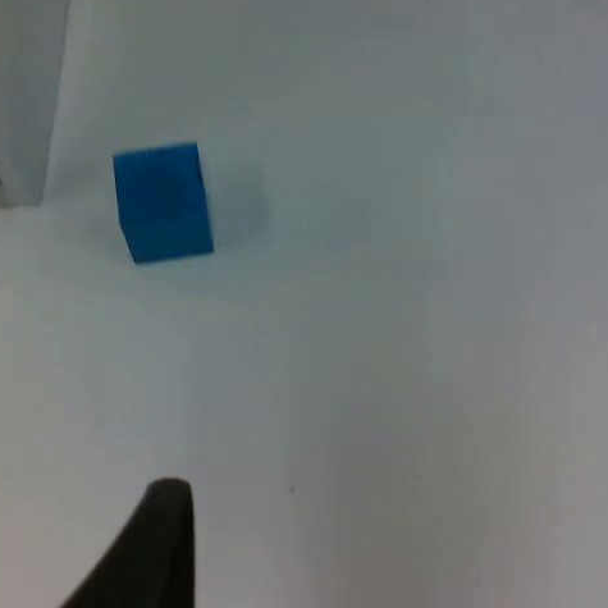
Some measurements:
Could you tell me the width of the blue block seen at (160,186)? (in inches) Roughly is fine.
2 inches

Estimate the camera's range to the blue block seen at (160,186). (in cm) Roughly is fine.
43 centimetres

